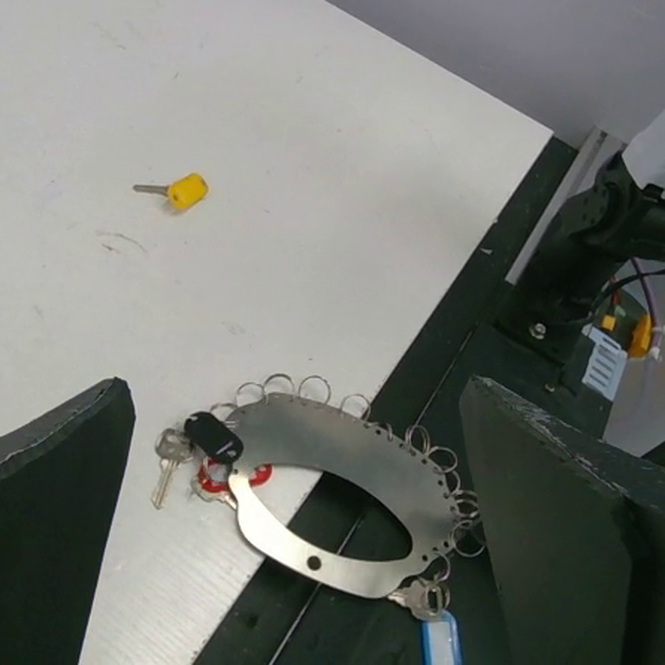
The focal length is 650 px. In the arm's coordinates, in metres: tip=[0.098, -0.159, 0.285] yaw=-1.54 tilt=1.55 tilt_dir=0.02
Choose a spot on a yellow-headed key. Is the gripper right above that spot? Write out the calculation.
Yellow-headed key: at (186, 190)
Going straight down, the gripper lands at: (181, 642)
Offset right in the picture ≈ -0.039 m
Offset up in the picture ≈ 0.339 m
Picture right, in the arm's axes = (cos(yaw), sin(yaw)) = (cos(-1.54), sin(-1.54)) = (0.031, -1.000)
Picture up, in the arm's axes = (-sin(yaw), cos(yaw)) = (1.000, 0.031)
Move = offset right × picture right + offset up × picture up = -0.039 × (0.031, -1.000) + 0.339 × (1.000, 0.031) = (0.338, 0.050) m
Goal = tip + move = (0.098, -0.159) + (0.338, 0.050) = (0.436, -0.109) m
Distance to move = √(0.338² + 0.050²) = 0.342 m
Lined up (within 0.02 m)? 0.342 ≥ 0.02, so no
